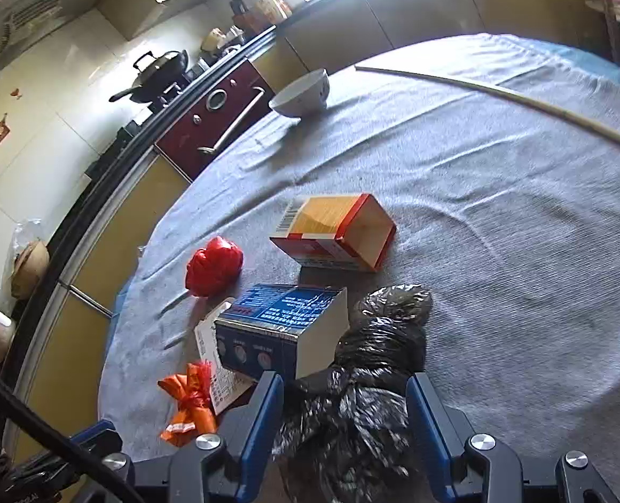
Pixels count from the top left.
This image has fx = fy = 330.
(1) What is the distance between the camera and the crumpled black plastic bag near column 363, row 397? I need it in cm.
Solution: About 12.8 cm.
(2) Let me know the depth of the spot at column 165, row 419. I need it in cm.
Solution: Looks like 27.9 cm.
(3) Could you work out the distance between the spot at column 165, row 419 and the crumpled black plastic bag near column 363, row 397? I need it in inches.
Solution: Roughly 10.0 in in a straight line.
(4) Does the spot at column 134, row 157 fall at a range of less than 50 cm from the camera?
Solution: no
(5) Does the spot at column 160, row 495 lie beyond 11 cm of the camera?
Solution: no
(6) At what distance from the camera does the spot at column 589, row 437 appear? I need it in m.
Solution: Roughly 0.092 m.
